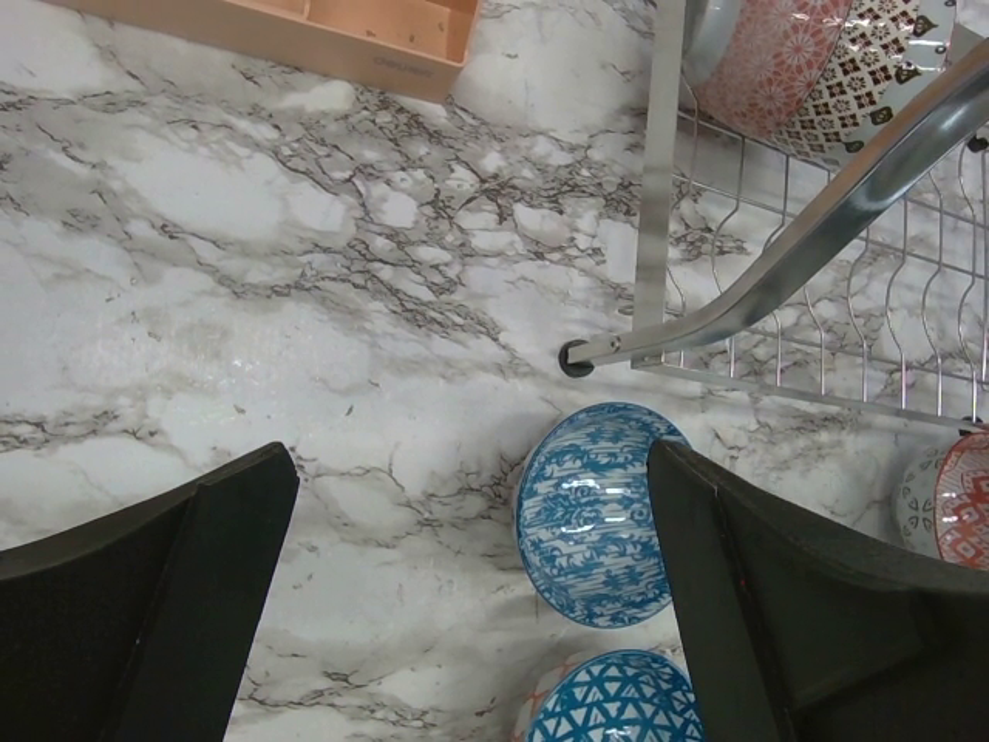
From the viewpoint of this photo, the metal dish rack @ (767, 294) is 9 inches away.
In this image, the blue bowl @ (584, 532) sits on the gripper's right.
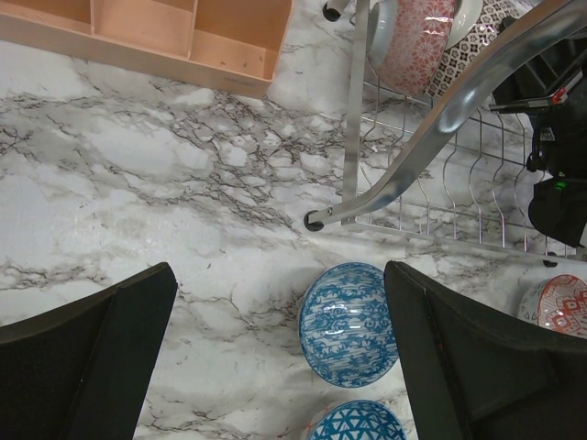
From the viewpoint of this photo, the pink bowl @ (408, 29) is 13 inches away.
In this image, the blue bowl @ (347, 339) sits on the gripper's right.
